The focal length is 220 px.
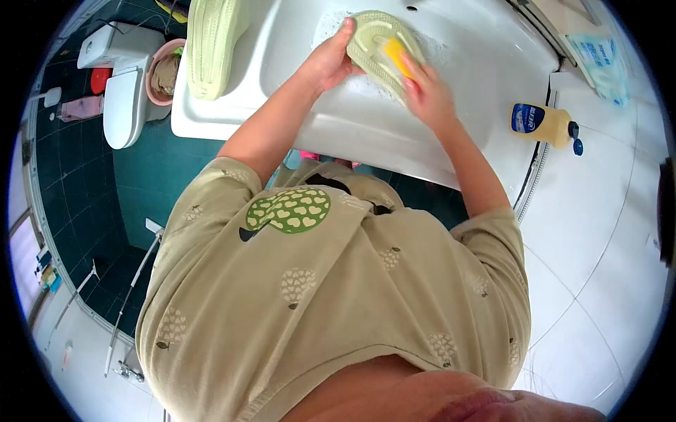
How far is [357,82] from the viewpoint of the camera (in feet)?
1.331

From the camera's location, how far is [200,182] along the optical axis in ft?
0.714

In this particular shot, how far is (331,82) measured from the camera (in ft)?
0.956

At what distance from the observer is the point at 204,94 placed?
266mm

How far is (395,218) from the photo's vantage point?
10.28 inches

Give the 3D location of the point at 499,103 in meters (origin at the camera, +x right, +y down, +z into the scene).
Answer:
(0.359, -0.250, 0.353)

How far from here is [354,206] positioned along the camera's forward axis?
0.719 ft

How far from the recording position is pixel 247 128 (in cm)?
26.0

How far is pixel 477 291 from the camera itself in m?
0.183

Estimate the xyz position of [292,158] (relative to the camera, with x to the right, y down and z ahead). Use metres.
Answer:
(-0.303, -0.322, 1.254)

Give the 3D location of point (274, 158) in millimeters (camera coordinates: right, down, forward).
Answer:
(-97, -76, 293)

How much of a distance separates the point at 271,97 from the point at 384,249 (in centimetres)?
25.5

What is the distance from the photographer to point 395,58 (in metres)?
0.267
